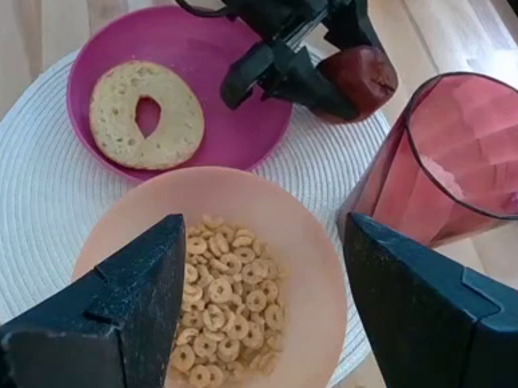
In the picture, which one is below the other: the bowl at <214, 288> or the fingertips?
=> the bowl at <214, 288>
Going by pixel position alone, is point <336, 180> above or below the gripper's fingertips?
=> above
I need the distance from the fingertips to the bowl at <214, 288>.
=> 8.0 in
